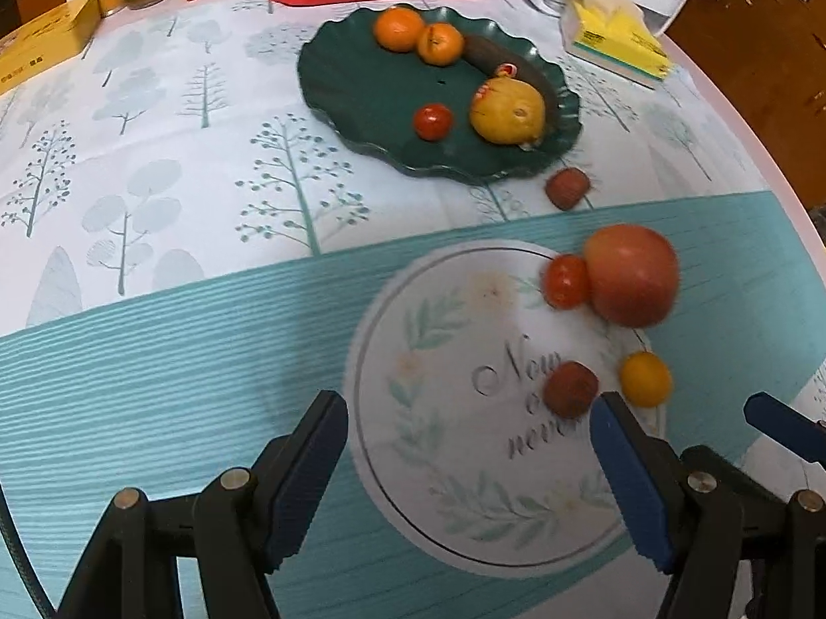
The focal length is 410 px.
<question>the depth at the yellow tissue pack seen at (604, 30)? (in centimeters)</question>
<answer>38.8</answer>
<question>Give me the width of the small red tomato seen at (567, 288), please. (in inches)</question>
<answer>1.1</answer>
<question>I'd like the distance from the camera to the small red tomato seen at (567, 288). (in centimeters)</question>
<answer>23.5</answer>
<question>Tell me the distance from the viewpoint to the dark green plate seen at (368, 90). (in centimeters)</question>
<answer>29.1</answer>
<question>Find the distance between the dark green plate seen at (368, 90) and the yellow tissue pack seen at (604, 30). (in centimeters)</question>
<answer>30.0</answer>
